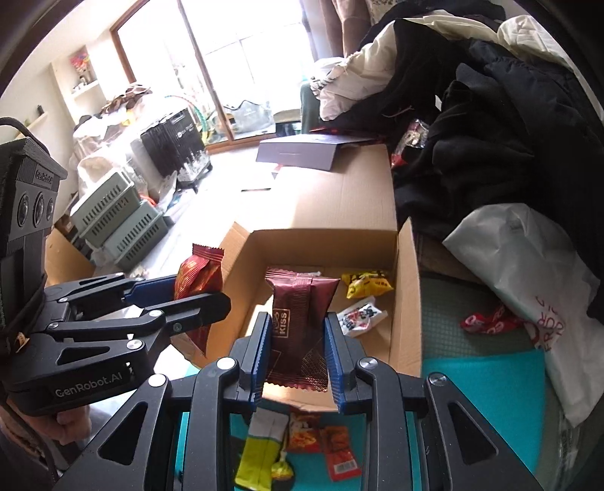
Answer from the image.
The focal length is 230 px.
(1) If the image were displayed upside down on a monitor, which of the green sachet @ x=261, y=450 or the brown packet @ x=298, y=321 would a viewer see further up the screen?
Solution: the green sachet
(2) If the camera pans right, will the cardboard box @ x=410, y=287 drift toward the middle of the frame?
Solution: yes
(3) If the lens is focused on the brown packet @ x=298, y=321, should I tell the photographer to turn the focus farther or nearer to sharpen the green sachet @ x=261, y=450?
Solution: farther
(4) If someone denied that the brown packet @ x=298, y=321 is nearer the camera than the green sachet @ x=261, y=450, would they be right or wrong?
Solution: wrong
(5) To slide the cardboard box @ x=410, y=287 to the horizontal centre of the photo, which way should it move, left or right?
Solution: left
